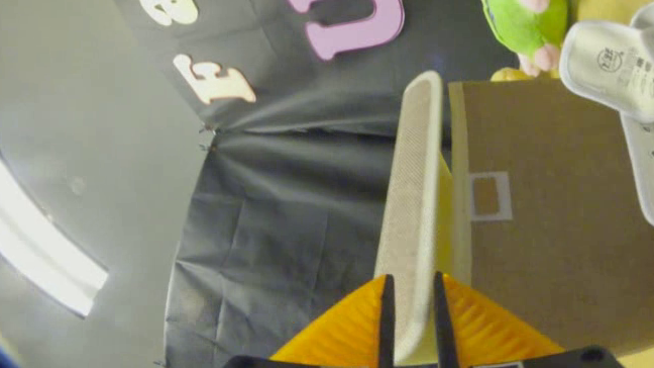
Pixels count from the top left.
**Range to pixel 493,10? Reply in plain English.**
About 31.4 cm.

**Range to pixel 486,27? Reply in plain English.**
About 69.8 cm.

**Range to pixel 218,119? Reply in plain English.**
About 155.5 cm.

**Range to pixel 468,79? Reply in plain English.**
About 87.2 cm.

